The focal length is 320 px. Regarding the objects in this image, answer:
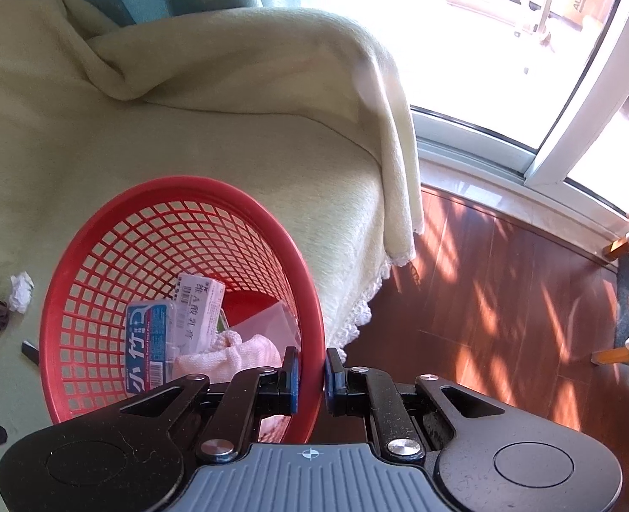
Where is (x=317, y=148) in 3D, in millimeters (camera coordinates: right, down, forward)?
(5, -151, 434)

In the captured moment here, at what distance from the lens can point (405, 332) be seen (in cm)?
71.3

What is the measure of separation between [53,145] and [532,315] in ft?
3.829

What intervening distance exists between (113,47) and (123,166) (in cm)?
23.9

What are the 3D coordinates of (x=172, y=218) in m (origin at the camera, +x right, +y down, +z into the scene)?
(-0.097, -0.026, 0.203)

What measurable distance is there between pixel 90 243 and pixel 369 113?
36.1 centimetres

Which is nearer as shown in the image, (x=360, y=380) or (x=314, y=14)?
(x=360, y=380)

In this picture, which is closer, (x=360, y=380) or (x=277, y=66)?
(x=360, y=380)

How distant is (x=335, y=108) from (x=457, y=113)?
1.968 feet

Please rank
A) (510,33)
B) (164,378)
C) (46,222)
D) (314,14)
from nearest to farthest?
(164,378)
(314,14)
(46,222)
(510,33)

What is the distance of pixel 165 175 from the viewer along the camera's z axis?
0.436m

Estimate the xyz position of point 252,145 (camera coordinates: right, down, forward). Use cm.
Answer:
(-9.0, -16.2, 44.2)

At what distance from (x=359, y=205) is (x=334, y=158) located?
76 millimetres

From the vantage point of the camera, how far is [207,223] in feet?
0.685

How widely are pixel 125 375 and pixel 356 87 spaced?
1.315ft

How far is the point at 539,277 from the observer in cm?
72.0

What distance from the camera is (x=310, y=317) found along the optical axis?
128 mm

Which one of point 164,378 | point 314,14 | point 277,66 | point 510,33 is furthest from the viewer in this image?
point 510,33

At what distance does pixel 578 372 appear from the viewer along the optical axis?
23.72 inches

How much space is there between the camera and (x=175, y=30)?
1.175 ft

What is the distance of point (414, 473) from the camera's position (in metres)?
0.047

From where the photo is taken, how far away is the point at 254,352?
0.204 metres

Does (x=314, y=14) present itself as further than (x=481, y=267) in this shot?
No
